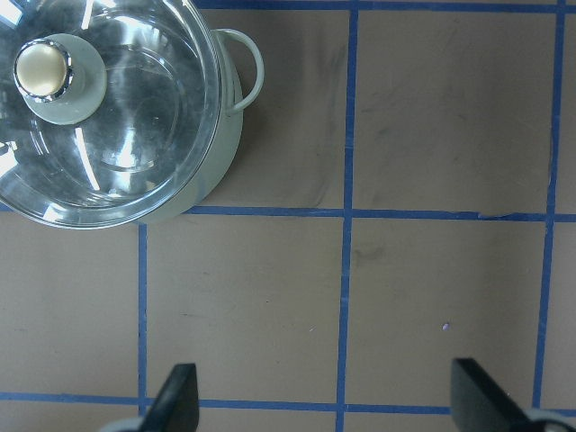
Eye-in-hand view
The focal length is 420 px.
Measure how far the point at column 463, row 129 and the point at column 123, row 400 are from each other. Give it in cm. 52.5 cm
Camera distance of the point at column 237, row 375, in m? 0.508 m
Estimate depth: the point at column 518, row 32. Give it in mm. 471 mm
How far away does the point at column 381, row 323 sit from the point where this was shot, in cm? 49.9 cm
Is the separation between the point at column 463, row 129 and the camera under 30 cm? no
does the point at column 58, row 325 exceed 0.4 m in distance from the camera yes
